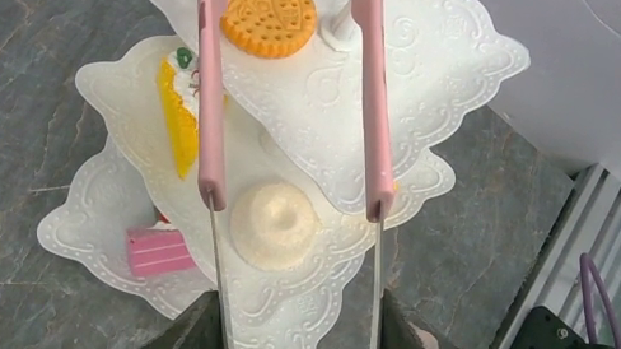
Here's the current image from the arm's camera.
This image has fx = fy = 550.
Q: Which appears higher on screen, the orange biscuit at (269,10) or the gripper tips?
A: the orange biscuit at (269,10)
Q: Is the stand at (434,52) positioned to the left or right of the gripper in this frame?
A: right
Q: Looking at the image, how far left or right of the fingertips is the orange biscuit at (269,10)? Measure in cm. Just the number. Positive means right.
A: -1.5
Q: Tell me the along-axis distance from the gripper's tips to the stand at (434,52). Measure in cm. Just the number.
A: 17.0
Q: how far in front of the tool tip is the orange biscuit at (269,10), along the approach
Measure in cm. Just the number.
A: 15.6
